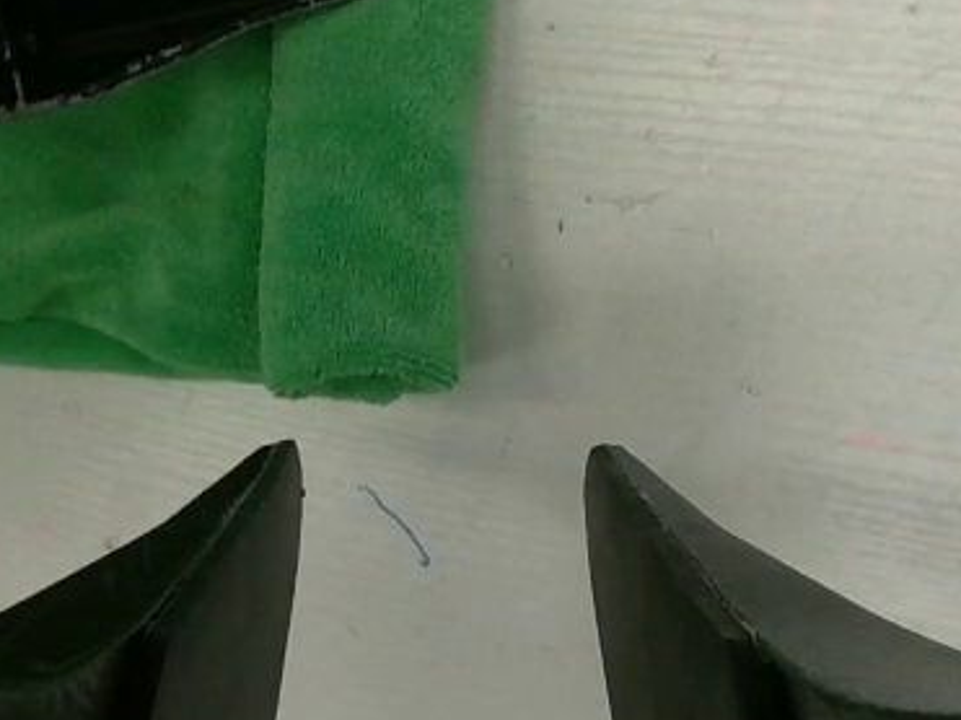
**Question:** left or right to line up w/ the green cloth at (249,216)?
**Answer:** left

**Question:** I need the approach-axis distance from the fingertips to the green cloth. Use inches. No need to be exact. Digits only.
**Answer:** 3

